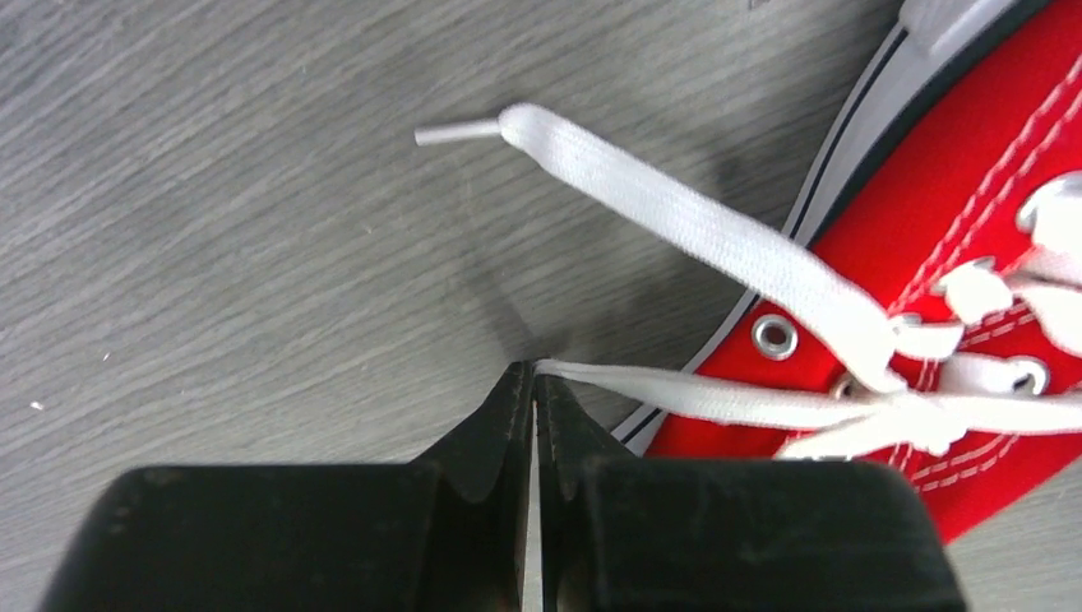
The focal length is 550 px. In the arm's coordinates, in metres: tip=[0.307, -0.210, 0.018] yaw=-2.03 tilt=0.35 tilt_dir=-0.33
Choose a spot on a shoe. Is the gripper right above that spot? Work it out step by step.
Shoe: at (937, 296)
Where the gripper would land: (529, 368)
Gap right in the image ≈ 0.071 m
Gap up in the image ≈ 0.046 m
Image right, in the arm's axes = (cos(yaw), sin(yaw)) = (cos(-2.03), sin(-2.03)) = (-0.443, -0.896)
Image up, in the arm's axes = (-sin(yaw), cos(yaw)) = (0.896, -0.443)
Move = gap right · image right + gap up · image up = 0.071 · (-0.443, -0.896) + 0.046 · (0.896, -0.443) = (0.010, -0.084) m
Goal = tip + move = (0.307, -0.210) + (0.010, -0.084) = (0.317, -0.294) m
Length of the move = √(0.010² + (-0.084)²) = 0.085 m
Lined up (within 0.02 m)? 0.085 ≥ 0.02, so no
